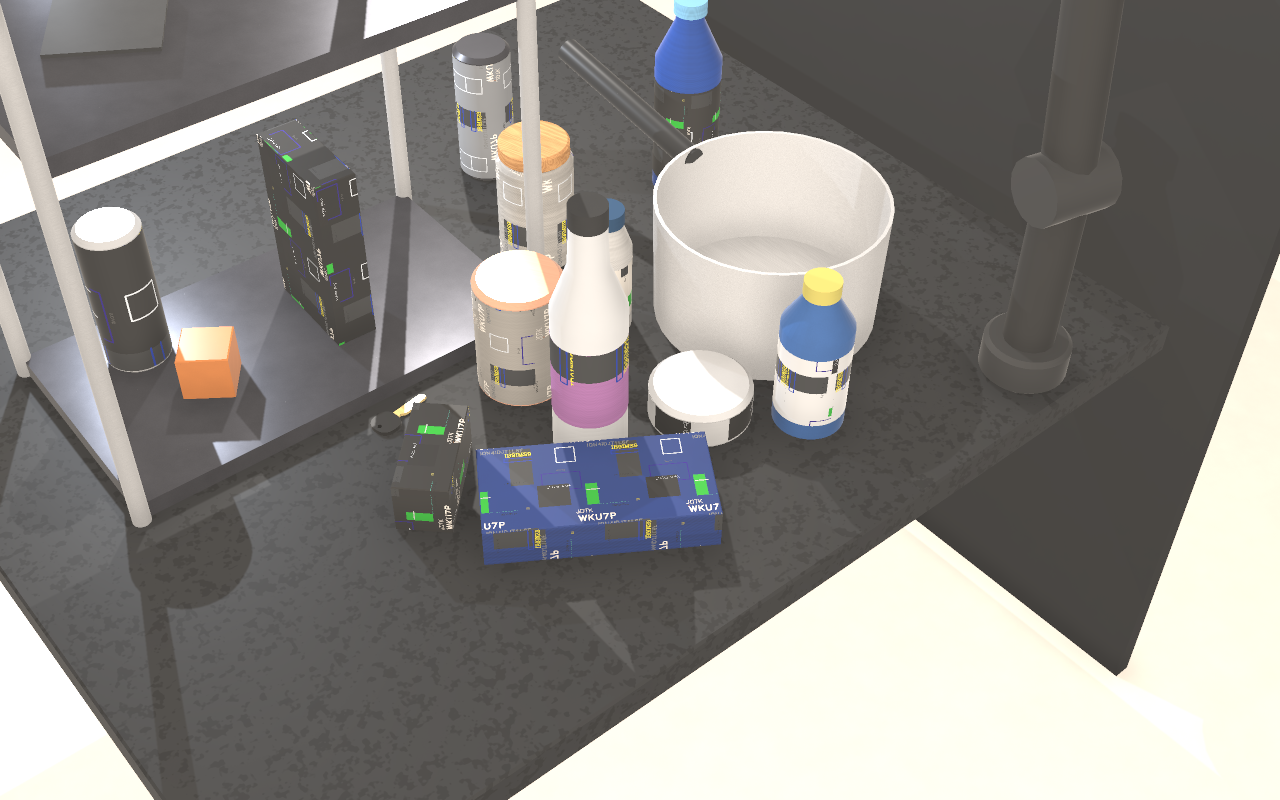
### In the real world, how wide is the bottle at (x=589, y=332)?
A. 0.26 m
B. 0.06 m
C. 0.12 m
B

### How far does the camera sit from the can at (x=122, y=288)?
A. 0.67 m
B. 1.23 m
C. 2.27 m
B

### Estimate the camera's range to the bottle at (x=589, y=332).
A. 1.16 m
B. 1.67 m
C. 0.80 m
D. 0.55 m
A

